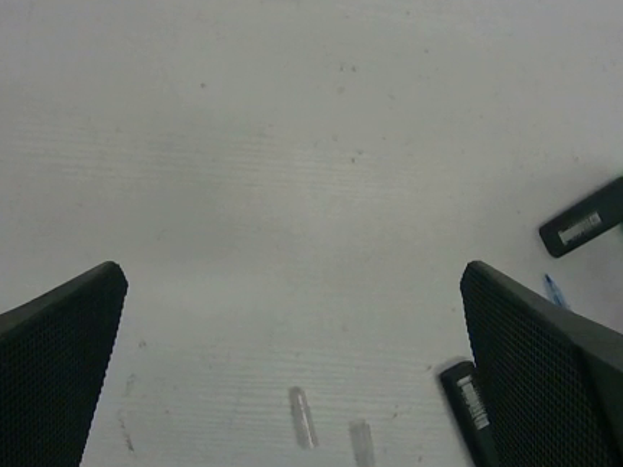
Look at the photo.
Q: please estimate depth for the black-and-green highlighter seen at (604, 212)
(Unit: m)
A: 0.373 m
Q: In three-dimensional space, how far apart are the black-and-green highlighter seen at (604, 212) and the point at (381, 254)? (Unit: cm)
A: 15.7 cm
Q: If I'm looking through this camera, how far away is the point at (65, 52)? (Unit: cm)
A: 31.5 cm
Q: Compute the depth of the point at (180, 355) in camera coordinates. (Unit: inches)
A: 12.8 in
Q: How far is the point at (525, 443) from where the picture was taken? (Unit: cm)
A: 10.8 cm
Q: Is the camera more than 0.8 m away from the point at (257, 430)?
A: no
